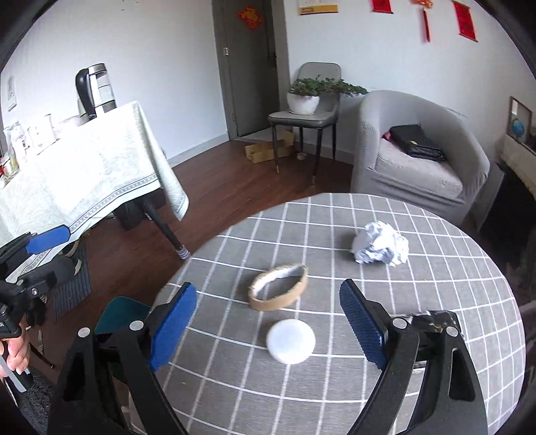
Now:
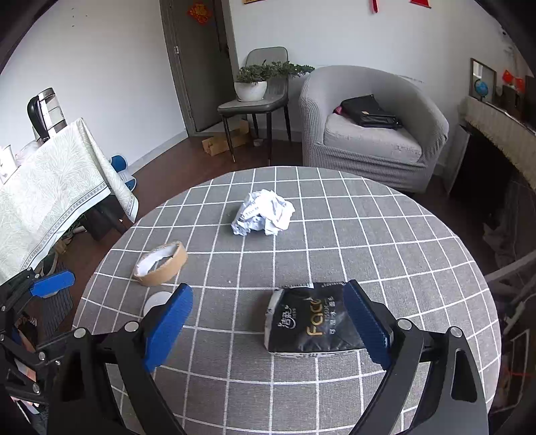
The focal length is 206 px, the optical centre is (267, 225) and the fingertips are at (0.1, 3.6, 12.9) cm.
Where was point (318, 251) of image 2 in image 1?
[421, 283]
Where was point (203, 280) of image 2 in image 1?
[330, 307]
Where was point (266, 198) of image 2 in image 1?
[388, 232]
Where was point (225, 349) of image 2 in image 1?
[360, 373]
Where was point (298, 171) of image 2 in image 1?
[389, 203]
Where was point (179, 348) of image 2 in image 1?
[311, 377]
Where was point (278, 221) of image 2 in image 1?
[401, 255]
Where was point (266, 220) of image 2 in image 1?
[394, 253]
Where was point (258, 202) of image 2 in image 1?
[383, 235]
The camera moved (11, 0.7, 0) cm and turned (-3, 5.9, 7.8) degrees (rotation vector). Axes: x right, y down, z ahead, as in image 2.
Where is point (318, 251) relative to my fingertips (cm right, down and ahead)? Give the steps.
Match in image 1: (421, 283)
Lens distortion: too large to triangulate
Depth by eye ≈ 19.5 cm
Right of the camera = (x - centre x) × depth / focal length = (318 - 267) × 19.5 / 206 = 4.8 cm
Down from the camera = (y - centre y) × depth / focal length = (251 - 225) × 19.5 / 206 = 2.5 cm
From the fingertips = (right, down, depth) - fingertips = (4.8, 2.5, 19.5) - (0.1, 3.6, 12.9) = (4.7, -1.1, 6.6) cm
If I closed now, would that point be between the fingertips? no
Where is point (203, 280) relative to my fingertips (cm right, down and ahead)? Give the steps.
Match in image 1: (330, 307)
Lens distortion: too large to triangulate
Depth by eye ≈ 18.5 cm
Right of the camera ≈ -6.1 cm
Down from the camera ≈ 5.3 cm
From the fingertips = (right, down, depth) - fingertips = (-6.1, 5.3, 18.5) - (0.1, 3.6, 12.9) = (-6.2, 1.7, 5.6) cm
If I closed now, would that point be between the fingertips? no
